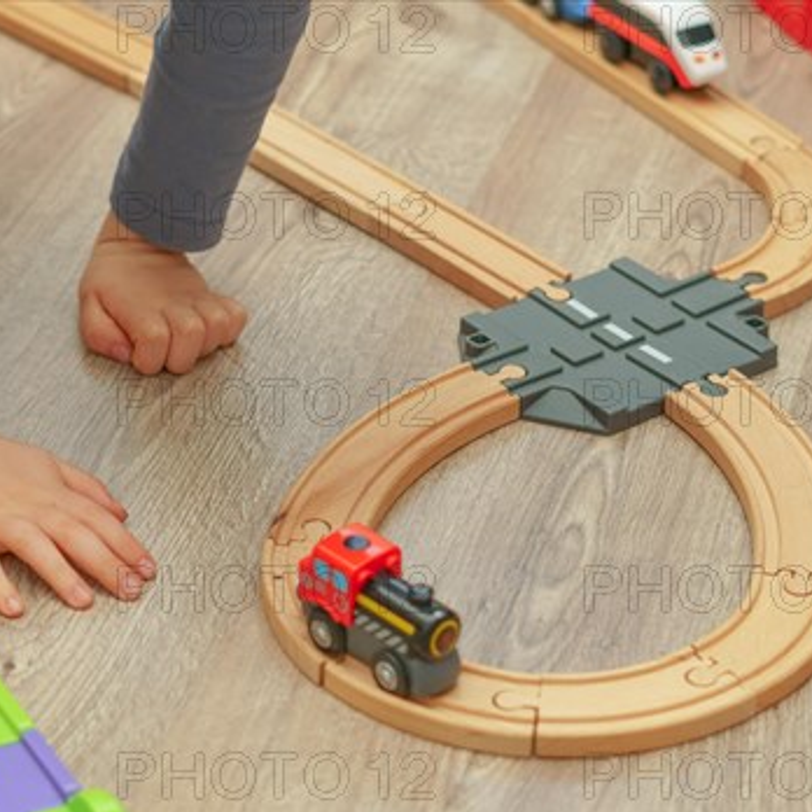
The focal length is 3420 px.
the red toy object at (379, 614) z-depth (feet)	5
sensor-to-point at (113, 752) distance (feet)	5
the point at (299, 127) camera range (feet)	6
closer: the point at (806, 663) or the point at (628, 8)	point at (806, 663)
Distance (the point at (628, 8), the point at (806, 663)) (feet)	2
